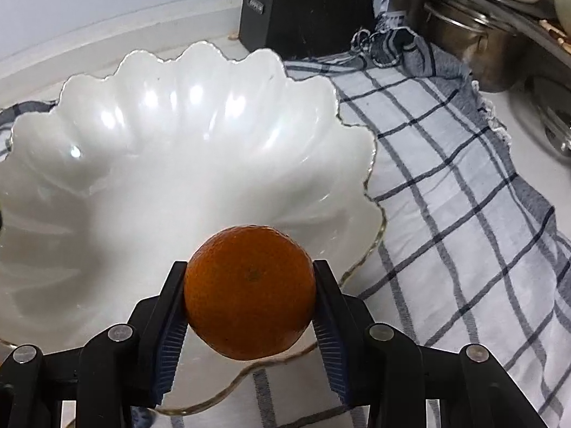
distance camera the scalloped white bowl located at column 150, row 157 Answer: 28.5 cm
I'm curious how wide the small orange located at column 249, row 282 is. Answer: 3.9 cm
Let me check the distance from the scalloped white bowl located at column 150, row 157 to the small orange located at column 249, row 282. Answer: 21.8 cm
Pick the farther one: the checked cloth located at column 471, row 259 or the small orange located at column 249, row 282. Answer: the checked cloth
